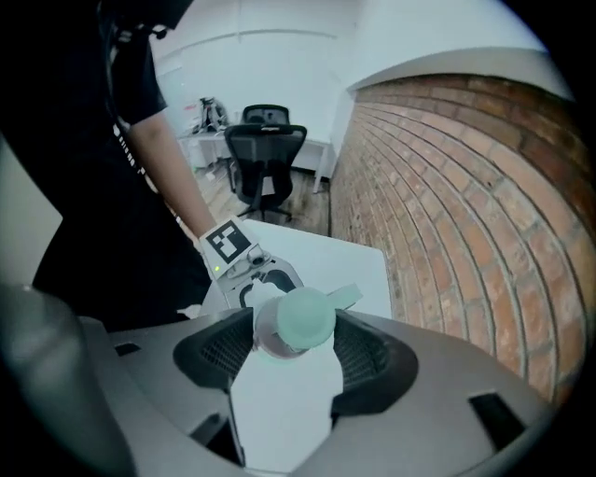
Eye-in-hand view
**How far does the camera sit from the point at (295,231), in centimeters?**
54.0

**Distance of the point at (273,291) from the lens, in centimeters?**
39.3

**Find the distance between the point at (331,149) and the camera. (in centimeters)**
184.9

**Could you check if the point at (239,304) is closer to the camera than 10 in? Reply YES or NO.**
YES

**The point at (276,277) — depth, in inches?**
10.4

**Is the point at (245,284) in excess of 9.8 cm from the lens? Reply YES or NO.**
YES

